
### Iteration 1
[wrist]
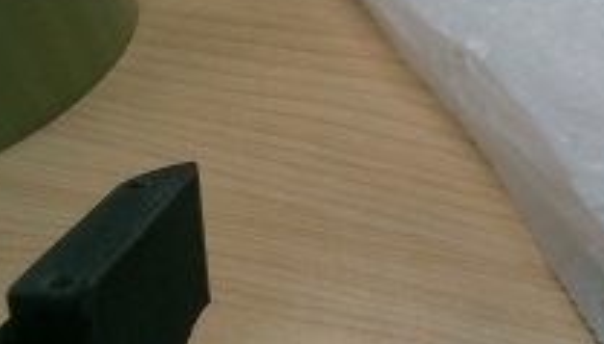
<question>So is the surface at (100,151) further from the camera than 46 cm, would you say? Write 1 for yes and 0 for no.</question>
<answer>0</answer>
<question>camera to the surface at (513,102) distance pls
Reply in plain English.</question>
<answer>Roughly 20 cm.</answer>
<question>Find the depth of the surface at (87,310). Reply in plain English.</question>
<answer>Looks like 7 cm.</answer>
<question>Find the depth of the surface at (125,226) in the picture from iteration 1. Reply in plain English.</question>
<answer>That's 8 cm.</answer>
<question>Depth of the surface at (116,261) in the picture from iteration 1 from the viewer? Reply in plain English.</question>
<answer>Approximately 7 cm.</answer>

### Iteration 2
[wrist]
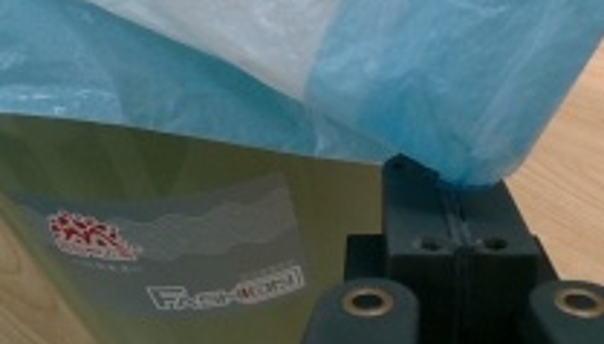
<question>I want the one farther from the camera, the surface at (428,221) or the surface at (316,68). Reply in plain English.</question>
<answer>The more distant is the surface at (316,68).</answer>
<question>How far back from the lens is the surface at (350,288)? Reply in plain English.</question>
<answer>About 7 cm.</answer>

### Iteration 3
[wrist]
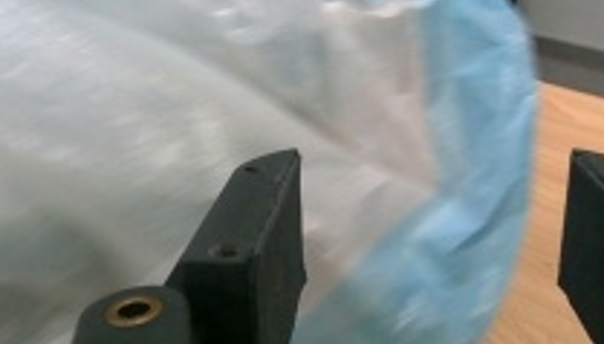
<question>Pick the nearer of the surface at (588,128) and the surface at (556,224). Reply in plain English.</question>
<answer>The closer one is the surface at (556,224).</answer>
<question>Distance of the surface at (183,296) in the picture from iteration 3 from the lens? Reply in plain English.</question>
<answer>About 7 cm from the camera.</answer>
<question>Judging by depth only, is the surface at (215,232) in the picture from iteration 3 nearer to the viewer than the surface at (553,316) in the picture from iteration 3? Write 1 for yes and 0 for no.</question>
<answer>1</answer>
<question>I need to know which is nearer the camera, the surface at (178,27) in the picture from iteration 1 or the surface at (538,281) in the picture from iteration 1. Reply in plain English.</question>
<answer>The surface at (538,281) in the picture from iteration 1 is closest.</answer>
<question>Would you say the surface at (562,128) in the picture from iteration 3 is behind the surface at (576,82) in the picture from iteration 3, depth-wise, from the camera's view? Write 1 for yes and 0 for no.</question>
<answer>0</answer>
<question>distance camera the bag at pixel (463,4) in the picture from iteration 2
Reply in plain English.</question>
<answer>That's 8 cm.</answer>
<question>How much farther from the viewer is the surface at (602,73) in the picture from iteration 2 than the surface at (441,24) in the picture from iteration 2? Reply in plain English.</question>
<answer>It's 32 cm farther away.</answer>
